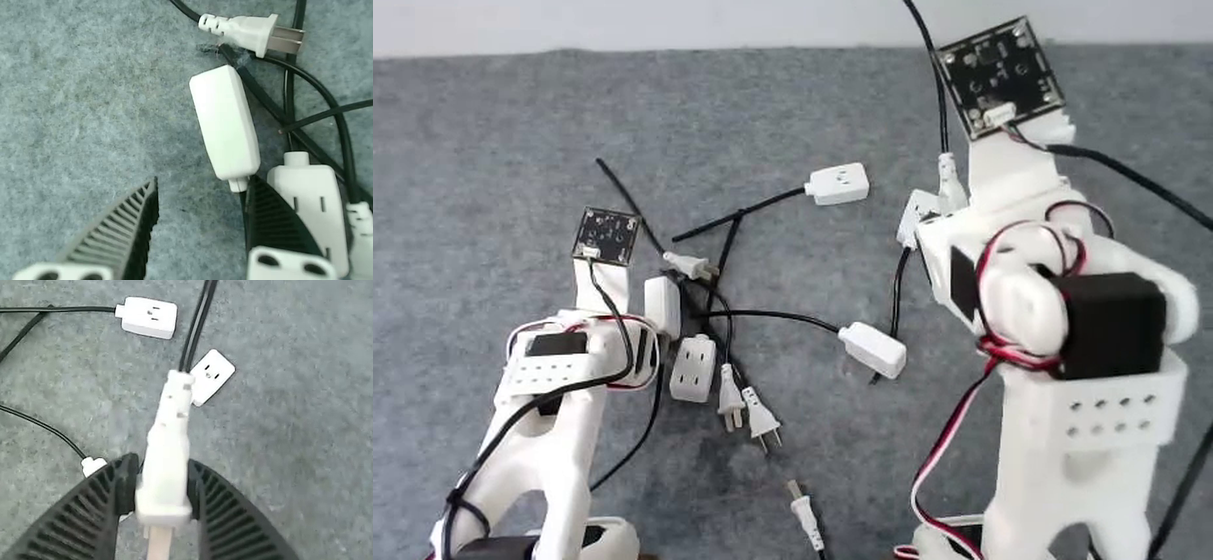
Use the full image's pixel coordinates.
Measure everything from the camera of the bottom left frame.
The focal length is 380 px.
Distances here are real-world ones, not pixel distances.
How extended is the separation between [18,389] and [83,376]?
0.056 m

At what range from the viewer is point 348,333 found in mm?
427

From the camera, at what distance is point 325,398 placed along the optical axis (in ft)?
1.302

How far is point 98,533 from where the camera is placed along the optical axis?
3.67 inches

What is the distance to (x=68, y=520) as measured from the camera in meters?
0.095

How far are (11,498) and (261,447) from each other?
0.223 m

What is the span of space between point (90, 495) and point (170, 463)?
2.6 centimetres

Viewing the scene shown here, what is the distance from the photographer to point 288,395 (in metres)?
0.389

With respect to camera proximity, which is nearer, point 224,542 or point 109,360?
point 224,542

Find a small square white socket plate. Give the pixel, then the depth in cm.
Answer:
(213, 373), 35.4 cm

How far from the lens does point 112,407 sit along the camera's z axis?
1.138 feet

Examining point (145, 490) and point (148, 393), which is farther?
point (148, 393)

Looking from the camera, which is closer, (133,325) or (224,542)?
(224,542)

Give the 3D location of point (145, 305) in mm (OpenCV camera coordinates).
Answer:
(-39, -109, 360)

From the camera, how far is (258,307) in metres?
0.411

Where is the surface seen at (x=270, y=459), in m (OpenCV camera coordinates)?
(0.080, 0.037, 0.365)

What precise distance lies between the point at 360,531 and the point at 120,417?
246 mm

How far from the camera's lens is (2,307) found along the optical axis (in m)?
0.352

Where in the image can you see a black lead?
(149, 317)
